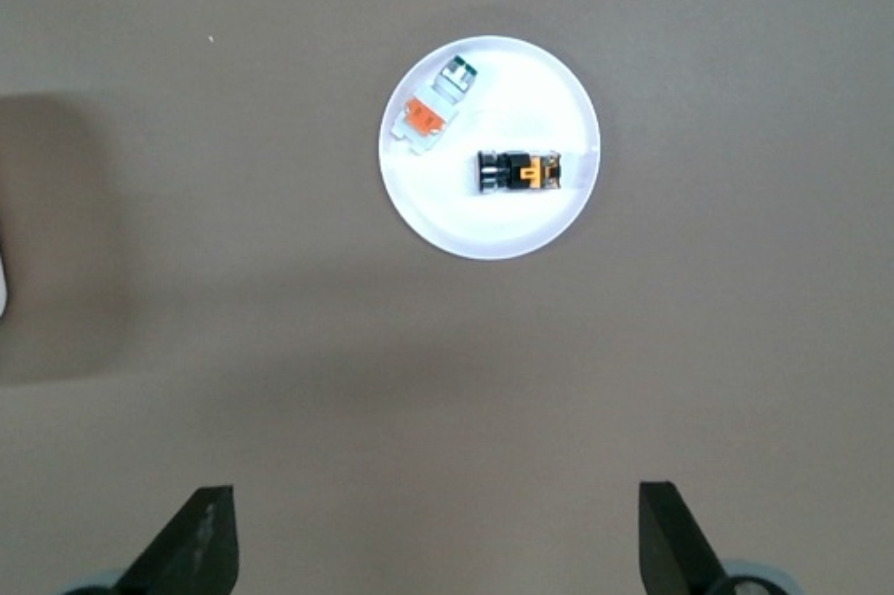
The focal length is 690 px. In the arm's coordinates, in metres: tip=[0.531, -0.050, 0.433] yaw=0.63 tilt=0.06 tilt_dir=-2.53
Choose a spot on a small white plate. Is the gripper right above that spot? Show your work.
Small white plate: pixel (496, 224)
Going straight down, the gripper lands at: (493, 259)
Gap right in the image ≈ 0.003 m
Gap up in the image ≈ 0.029 m
Image right, in the arm's axes = (cos(yaw), sin(yaw)) = (cos(0.63), sin(0.63)) = (0.808, 0.589)
Image up, in the arm's axes = (-sin(yaw), cos(yaw)) = (-0.589, 0.808)
Move = gap right × image right + gap up × image up = 0.003 × (0.808, 0.589) + 0.029 × (-0.589, 0.808) = (-0.015, 0.025) m
Target = tip + move = (0.531, -0.050) + (-0.015, 0.025) = (0.516, -0.025) m
Length of the move = √((-0.015)² + 0.025²) = 0.029 m
Lined up (within 0.02 m)? 0.029 ≥ 0.02, so no
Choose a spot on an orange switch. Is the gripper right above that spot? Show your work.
Orange switch: pixel (521, 169)
Going straight down, the gripper lands at: (493, 259)
Gap right in the image ≈ 0.023 m
Gap up in the image ≈ 0.076 m
Image right, in the arm's axes = (cos(yaw), sin(yaw)) = (cos(0.63), sin(0.63)) = (0.808, 0.589)
Image up, in the arm's axes = (-sin(yaw), cos(yaw)) = (-0.589, 0.808)
Move = gap right × image right + gap up × image up = 0.023 × (0.808, 0.589) + 0.076 × (-0.589, 0.808) = (-0.026, 0.075) m
Target = tip + move = (0.531, -0.050) + (-0.026, 0.075) = (0.505, 0.025) m
Length of the move = √((-0.026)² + 0.075²) = 0.079 m
Lined up (within 0.02 m)? 0.079 ≥ 0.02, so no
